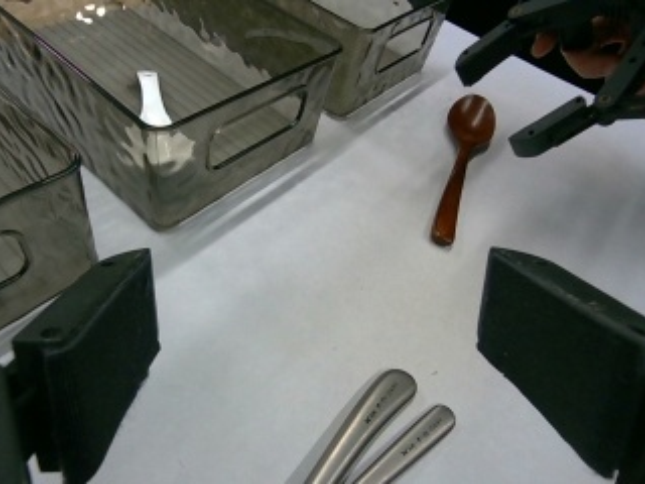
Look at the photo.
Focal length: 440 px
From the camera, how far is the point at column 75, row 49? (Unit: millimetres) 340
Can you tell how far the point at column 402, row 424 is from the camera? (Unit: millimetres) 219
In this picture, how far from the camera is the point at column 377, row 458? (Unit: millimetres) 205
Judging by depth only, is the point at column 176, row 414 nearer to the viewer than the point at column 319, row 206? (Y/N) Y
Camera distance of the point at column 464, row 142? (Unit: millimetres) 368
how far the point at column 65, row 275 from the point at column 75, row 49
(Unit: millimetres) 233
